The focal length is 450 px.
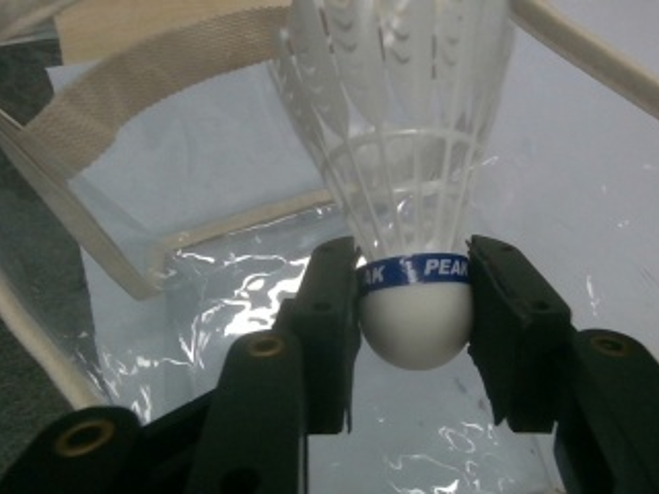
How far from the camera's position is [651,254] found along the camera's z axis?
0.334 meters

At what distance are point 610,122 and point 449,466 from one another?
0.313 m

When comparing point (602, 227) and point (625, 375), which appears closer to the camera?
point (625, 375)

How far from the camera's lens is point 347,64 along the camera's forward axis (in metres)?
0.086

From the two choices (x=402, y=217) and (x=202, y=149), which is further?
(x=202, y=149)

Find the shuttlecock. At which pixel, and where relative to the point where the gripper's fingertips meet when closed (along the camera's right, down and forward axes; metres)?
(417, 309), offset (-0.002, 0.005, -0.024)

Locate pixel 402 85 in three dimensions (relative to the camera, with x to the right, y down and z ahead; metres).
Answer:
(0.014, -0.031, 0.085)

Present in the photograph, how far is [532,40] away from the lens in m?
0.383

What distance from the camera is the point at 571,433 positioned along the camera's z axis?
65 millimetres

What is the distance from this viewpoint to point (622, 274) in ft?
1.072

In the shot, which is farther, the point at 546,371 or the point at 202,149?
the point at 202,149

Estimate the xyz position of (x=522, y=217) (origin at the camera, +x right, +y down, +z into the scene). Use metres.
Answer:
(0.149, -0.023, 0.333)

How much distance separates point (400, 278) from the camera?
0.089 m

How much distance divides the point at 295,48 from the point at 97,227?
5.58 inches

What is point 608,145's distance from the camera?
1.180ft

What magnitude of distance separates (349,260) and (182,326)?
0.226m

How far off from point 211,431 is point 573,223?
1.153 ft

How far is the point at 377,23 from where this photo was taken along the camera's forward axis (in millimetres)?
82
